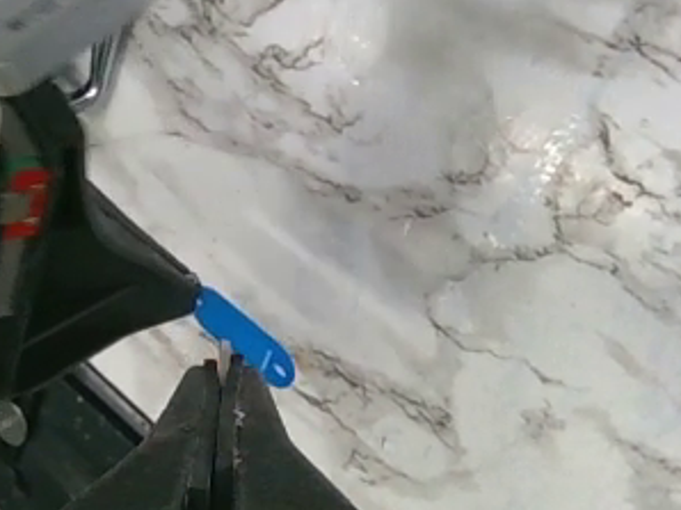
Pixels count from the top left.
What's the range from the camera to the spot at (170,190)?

40.2 cm

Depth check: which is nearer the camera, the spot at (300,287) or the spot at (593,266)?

the spot at (593,266)

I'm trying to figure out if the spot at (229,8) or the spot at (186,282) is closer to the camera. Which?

the spot at (186,282)

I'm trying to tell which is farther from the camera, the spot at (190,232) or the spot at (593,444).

the spot at (190,232)

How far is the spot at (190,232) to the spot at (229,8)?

10.1 cm

